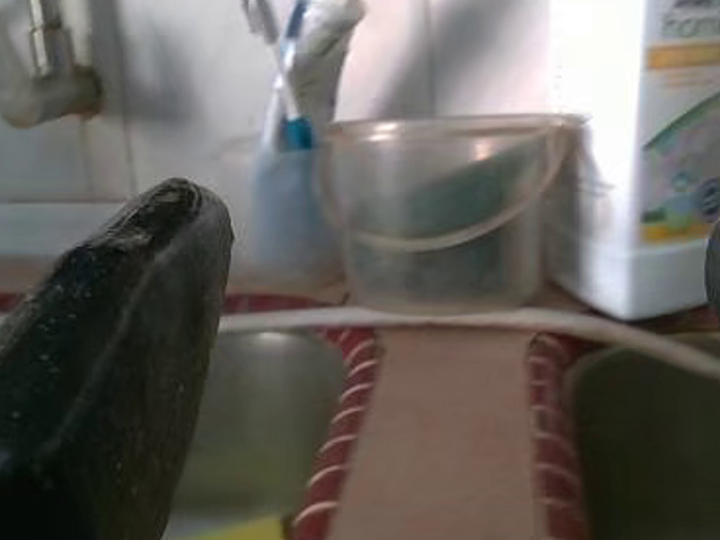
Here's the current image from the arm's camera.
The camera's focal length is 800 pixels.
Compare pixel [689, 59] with pixel [272, 169]: which one is closer to the camera? Answer in a sentence. Pixel [689, 59] is in front.
Find the depth of pixel [380, 433]. Tell me briefly. Approximately 30.6cm.
Could you work out the distance between pixel [59, 28] and pixel [689, 59]? Answer in a sentence. It comes to 34.3cm.
Compute the depth of pixel [492, 521] in camera coordinates. Tell me briefly. Around 25.3cm.
camera to pixel [681, 357] distance pls
Tell me briefly. 36.9cm from the camera.
